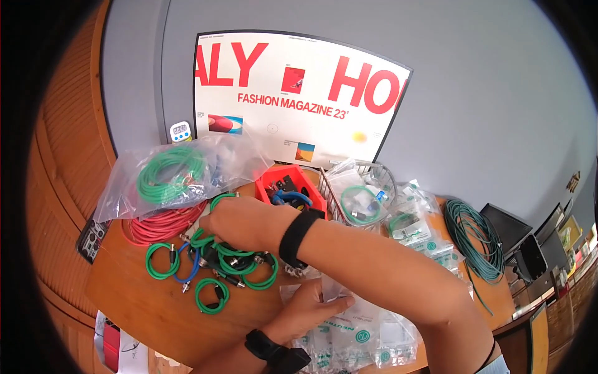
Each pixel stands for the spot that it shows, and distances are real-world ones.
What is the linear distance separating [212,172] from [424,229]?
0.514m

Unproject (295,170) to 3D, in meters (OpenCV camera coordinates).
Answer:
(-0.057, -0.073, 0.481)

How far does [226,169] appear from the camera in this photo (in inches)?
17.06

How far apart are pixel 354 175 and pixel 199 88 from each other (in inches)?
20.84

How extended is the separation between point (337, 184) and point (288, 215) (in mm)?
305

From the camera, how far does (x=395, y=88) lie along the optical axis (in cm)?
42.6

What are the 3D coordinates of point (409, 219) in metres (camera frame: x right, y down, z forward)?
(0.248, 0.055, 0.477)

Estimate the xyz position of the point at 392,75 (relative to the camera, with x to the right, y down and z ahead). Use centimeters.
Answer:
(19.5, -32.4, 40.0)

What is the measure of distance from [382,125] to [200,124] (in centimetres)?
54.9

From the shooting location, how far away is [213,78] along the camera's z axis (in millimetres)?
391

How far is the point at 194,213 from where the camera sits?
35.2cm

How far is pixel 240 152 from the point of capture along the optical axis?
1.636 feet

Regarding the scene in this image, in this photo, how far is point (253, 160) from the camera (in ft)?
1.676

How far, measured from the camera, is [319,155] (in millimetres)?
584

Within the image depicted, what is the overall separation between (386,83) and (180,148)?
542 millimetres

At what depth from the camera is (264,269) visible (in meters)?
0.349

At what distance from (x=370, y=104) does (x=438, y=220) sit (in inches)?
18.77

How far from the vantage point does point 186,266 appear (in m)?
0.302
